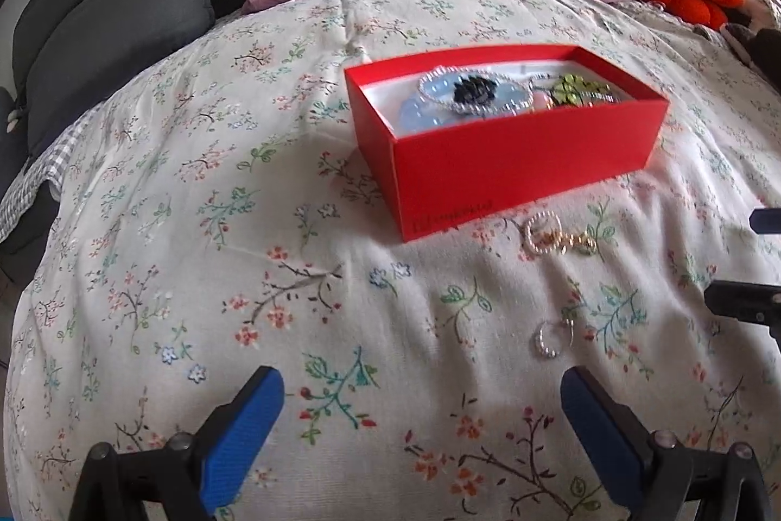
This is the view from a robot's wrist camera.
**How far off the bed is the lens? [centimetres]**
About 12.1 centimeters

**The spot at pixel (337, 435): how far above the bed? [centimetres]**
About 0.0 centimeters

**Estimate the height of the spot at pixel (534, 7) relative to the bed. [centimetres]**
About 5.5 centimeters

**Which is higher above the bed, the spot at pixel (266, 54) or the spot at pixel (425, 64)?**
The spot at pixel (425, 64)

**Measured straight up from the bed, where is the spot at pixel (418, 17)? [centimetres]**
About 3.9 centimeters

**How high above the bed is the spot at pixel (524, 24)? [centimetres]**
About 3.6 centimeters

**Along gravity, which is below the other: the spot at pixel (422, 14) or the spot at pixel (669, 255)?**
The spot at pixel (669, 255)

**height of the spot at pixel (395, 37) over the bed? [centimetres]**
About 2.5 centimeters

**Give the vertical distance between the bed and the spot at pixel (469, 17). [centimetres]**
About 3.9 centimeters

